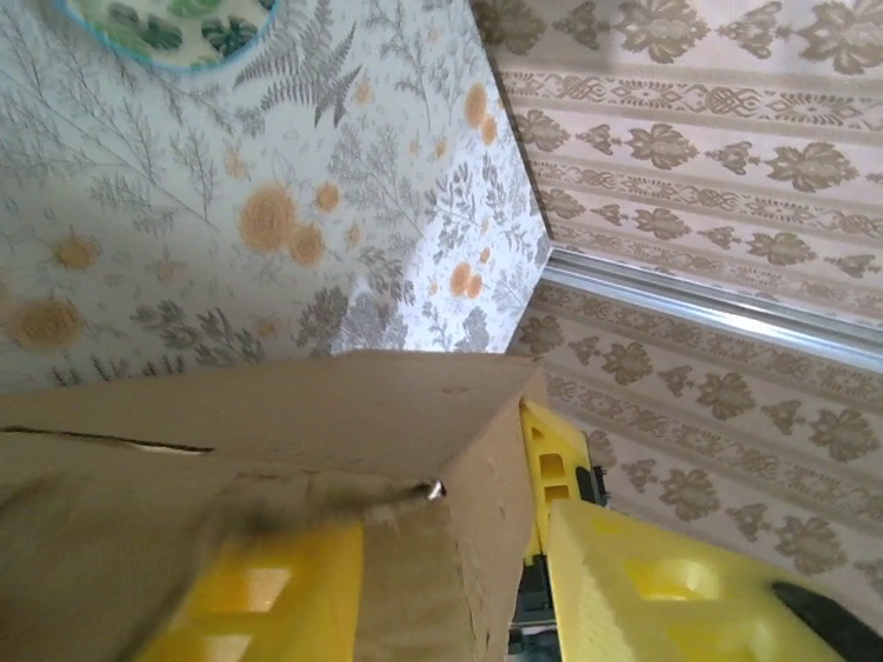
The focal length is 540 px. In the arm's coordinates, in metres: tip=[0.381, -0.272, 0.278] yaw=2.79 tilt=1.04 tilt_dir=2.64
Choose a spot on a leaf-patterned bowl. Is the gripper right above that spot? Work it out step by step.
Leaf-patterned bowl: at (182, 35)
Spot straight below the gripper: (431, 516)
Gap right in the picture: about 0.124 m (as if seen from straight overhead; perspective puts the point's pixel left of the landing spot)
Gap up in the picture: about 0.063 m
Picture right, in the arm's axes = (cos(yaw), sin(yaw)) = (cos(2.79), sin(2.79)) = (-0.939, 0.344)
Picture up, in the arm's axes = (-sin(yaw), cos(yaw)) = (-0.344, -0.939)
Move = gap right * picture right + gap up * picture up = 0.124 * (-0.939, 0.344) + 0.063 * (-0.344, -0.939) = (-0.138, -0.017) m
Goal = tip + move = (0.381, -0.272) + (-0.138, -0.017) = (0.243, -0.289) m
Length of the move = sqrt((-0.138)^2 + (-0.017)^2) = 0.139 m
Lined up (within 0.02 m)? 0.139 >= 0.02, so no
